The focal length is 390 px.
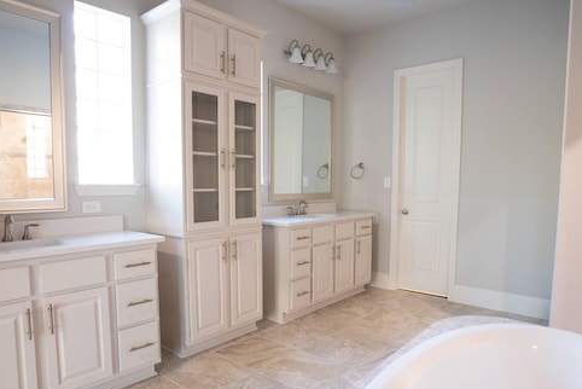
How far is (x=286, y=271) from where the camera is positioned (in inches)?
128

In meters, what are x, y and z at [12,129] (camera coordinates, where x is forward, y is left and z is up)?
(2.17, 1.53, 0.35)

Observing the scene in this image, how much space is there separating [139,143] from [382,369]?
2191 mm

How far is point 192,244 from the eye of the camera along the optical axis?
2.60 meters

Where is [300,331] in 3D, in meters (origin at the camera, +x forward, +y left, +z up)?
(3.11, -0.07, -1.11)

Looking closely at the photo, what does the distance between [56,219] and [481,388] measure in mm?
2396

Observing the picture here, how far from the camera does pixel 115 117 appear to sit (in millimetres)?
2682

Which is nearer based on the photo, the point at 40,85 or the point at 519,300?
the point at 40,85

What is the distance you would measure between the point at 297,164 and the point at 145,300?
2.17 metres

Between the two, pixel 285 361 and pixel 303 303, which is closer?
pixel 285 361

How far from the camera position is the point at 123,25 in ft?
8.94

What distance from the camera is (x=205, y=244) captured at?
8.78ft

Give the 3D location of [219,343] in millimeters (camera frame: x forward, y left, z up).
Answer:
(2817, 528, -1098)

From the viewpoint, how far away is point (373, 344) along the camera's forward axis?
2.86 metres

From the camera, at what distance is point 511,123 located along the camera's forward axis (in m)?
3.61

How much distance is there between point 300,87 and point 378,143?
1076 millimetres

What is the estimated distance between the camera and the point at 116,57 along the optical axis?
2.70m

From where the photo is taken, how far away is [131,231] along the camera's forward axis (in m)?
2.66

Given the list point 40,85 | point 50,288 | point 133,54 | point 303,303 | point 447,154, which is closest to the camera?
point 50,288

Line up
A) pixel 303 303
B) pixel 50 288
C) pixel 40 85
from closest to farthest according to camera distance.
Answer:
pixel 50 288
pixel 40 85
pixel 303 303

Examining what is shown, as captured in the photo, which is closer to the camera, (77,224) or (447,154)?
(77,224)

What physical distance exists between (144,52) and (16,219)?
54.2 inches

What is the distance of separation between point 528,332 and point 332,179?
2998 mm
